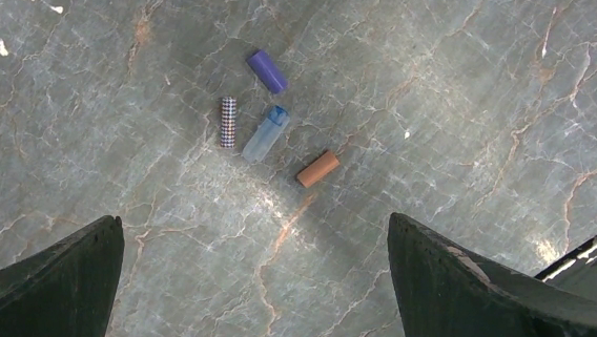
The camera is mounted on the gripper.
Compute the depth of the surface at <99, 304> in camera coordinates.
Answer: Maybe 12.0 centimeters.
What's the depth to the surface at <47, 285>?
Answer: 9.0 centimeters or so.
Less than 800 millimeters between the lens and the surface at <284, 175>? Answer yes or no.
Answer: Yes
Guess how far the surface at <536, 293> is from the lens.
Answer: 8.8 centimeters from the camera.
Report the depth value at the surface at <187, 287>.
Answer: Depth: 34.8 centimeters.
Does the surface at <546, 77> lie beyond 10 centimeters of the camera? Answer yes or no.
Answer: Yes
